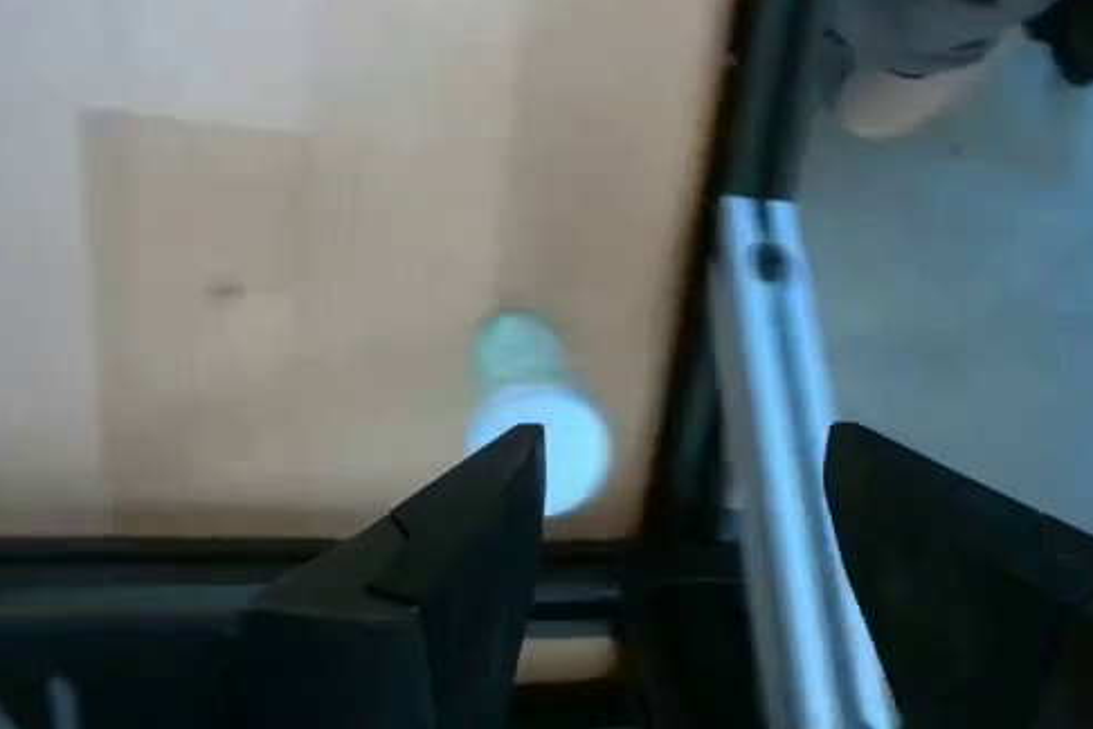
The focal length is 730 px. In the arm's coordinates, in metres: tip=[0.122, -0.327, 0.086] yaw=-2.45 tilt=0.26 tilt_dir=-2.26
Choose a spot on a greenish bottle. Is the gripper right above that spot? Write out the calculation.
Greenish bottle: at (529, 403)
Where the gripper would land: (566, 304)
Error right in the picture ≈ -0.019 m
Error up in the picture ≈ -0.002 m
Picture right, in the arm's axes = (cos(yaw), sin(yaw)) = (cos(-2.45), sin(-2.45)) = (-0.770, -0.638)
Picture up, in the arm's axes = (-sin(yaw), cos(yaw)) = (0.638, -0.770)
Move = error right × picture right + error up × picture up = -0.019 × (-0.770, -0.638) + (-0.002) × (0.638, -0.770) = (0.013, 0.014) m
New position = tip + move = (0.122, -0.327) + (0.013, 0.014) = (0.135, -0.313) m
Length of the move = √(0.013² + 0.014²) = 0.019 m
Lined up (within 0.02 m)? 0.019 < 0.02, so yes
